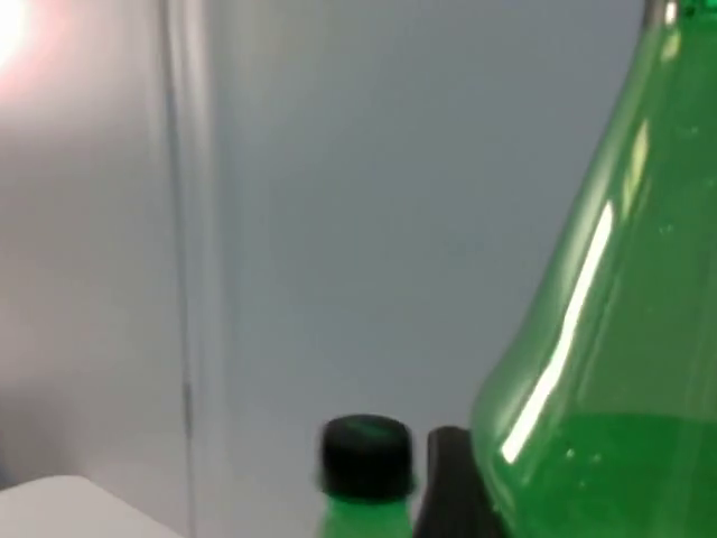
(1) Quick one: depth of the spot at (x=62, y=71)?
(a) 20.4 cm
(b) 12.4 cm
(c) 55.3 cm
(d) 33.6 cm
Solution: (c) 55.3 cm
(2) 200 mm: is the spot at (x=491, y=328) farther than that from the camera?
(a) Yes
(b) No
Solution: (a) Yes
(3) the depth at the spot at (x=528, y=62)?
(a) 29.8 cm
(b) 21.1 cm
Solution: (a) 29.8 cm
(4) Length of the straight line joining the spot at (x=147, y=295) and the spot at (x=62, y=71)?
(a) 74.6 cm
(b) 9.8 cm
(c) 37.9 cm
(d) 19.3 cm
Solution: (d) 19.3 cm
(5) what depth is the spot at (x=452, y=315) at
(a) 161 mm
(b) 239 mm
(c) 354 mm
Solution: (c) 354 mm
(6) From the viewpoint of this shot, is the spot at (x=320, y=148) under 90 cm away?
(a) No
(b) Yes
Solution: (b) Yes
